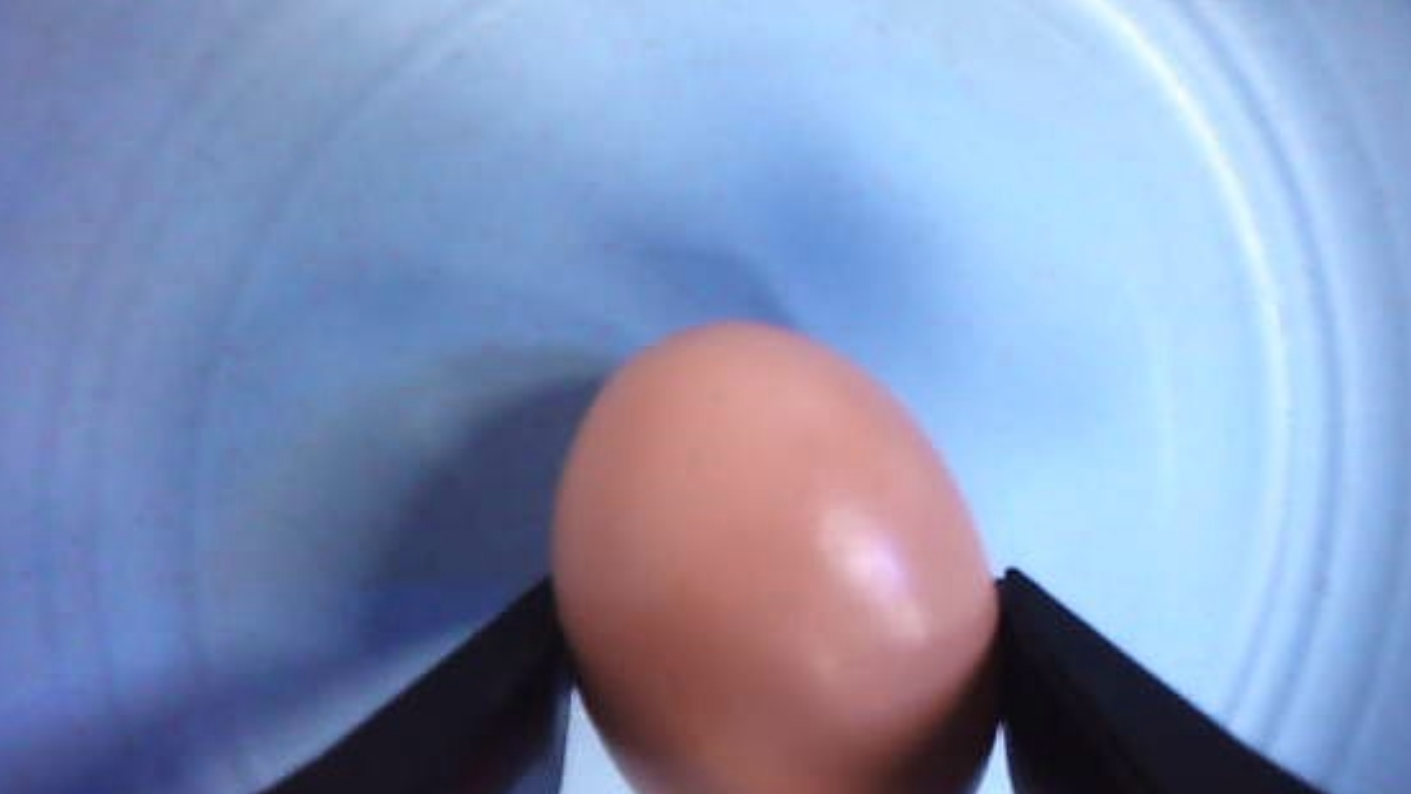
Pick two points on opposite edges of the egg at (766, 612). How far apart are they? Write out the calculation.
Actual size ≈ 4.0 cm
Endpoints: (579, 675), (980, 541)
Size in the image = √((980 − 579)² + (675 − 541)²) = 423 px
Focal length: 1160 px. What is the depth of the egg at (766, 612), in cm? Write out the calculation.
Distance = focal length × actual size ÷ size in the image = 1160 × 4.0 ÷ 423 = 11.0 cm
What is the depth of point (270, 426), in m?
0.123
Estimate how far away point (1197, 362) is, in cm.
16.6
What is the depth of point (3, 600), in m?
0.106
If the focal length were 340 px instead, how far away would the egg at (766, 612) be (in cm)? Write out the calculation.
Distance = focal length × actual size ÷ size in the image = 340 × 4.0 ÷ 423 = 3.2 cm
